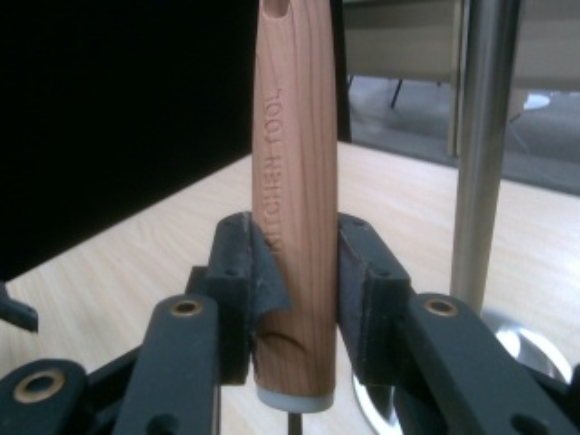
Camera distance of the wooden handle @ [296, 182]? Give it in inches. 3.6in
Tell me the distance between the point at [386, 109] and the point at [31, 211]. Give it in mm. 1803mm
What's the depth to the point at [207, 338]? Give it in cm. 6.1cm
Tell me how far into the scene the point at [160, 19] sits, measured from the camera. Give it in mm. 1155mm
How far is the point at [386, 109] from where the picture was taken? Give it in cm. 221.4cm
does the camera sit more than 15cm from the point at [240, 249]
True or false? False
